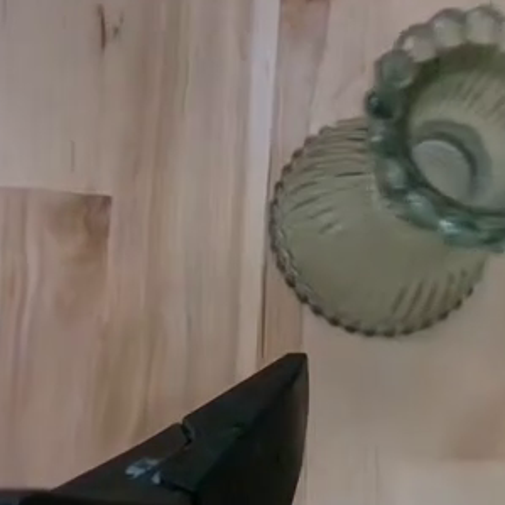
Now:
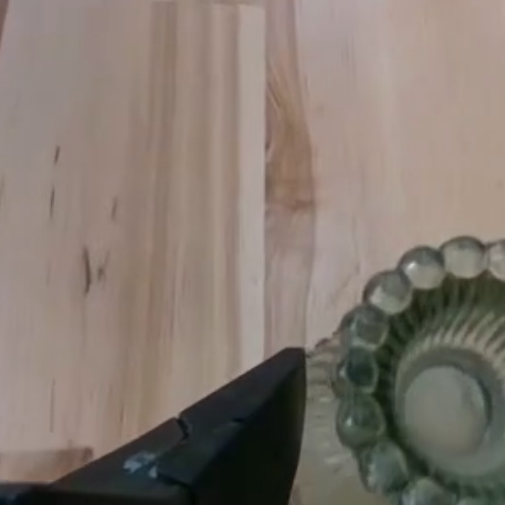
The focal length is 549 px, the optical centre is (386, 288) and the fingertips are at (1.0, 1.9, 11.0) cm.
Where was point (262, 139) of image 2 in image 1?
out of view
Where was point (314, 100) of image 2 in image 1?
out of view
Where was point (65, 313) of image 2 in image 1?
[82, 64]
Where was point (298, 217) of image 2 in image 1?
[312, 7]
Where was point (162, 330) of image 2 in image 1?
[175, 97]
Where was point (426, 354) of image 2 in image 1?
[429, 123]
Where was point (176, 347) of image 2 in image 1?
[188, 114]
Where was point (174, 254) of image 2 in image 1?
[188, 24]
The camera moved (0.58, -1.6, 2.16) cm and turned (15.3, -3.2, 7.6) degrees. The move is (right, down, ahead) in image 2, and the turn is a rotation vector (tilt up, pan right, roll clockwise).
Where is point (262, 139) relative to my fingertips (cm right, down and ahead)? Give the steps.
Same point in image 1: out of view, so can't triangulate
Estimated depth: about 18.6 cm
Right of the camera = (x - centre x) * depth / focal length = (262 - 386) * 18.6 / 549 = -4.2 cm
Down from the camera = (y - centre y) * depth / focal length = (139 - 288) * 18.6 / 549 = -5.0 cm
From the fingertips = (right, down, depth) - fingertips = (-4.2, -5.0, 18.6) - (1.0, 1.9, 11.0) = (-5.2, -6.9, 7.6) cm
Is that point where the fingertips would close? no
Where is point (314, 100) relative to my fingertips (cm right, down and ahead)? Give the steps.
Same point in image 1: out of view, so can't triangulate
Estimated depth: about 19.4 cm
Right of the camera = (x - centre x) * depth / focal length = (314 - 386) * 19.4 / 549 = -2.5 cm
Down from the camera = (y - centre y) * depth / focal length = (100 - 288) * 19.4 / 549 = -6.6 cm
From the fingertips = (right, down, depth) - fingertips = (-2.5, -6.6, 19.4) - (1.0, 1.9, 11.0) = (-3.5, -8.5, 8.4) cm
Is that point where the fingertips would close? no
